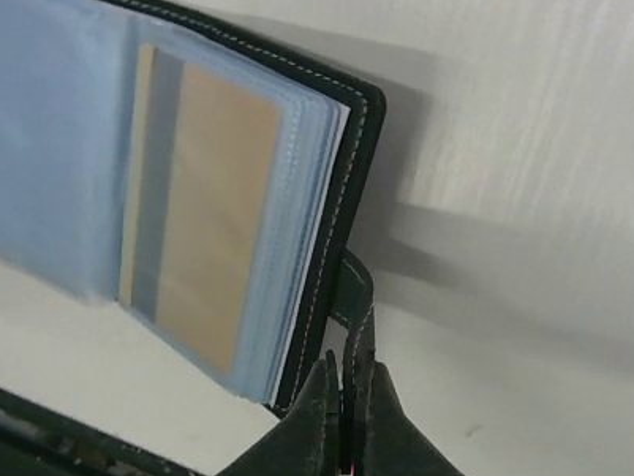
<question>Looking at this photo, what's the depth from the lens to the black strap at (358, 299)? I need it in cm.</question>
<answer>That's 16.4 cm.</answer>
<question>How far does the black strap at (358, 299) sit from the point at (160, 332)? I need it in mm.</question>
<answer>Straight line: 80 mm.</answer>
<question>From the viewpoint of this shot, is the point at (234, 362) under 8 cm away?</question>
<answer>no</answer>
